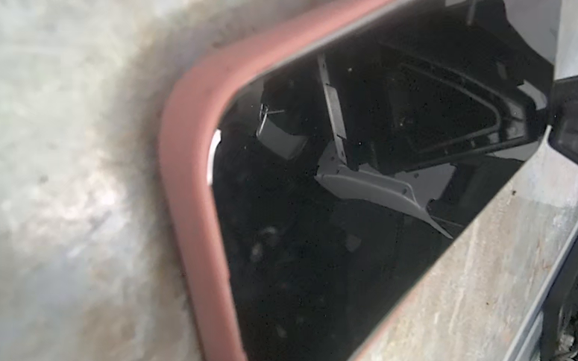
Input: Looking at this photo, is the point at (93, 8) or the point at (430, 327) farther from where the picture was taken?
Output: point at (430, 327)
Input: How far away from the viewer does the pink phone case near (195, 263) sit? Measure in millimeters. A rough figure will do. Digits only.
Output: 80
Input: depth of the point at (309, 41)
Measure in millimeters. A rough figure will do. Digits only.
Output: 80
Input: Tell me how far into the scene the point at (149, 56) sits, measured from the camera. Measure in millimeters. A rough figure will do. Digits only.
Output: 77
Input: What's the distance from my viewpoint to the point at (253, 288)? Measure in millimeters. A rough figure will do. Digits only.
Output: 84
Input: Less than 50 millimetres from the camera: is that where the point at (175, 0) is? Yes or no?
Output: no
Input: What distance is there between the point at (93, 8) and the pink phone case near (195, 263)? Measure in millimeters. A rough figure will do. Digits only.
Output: 39
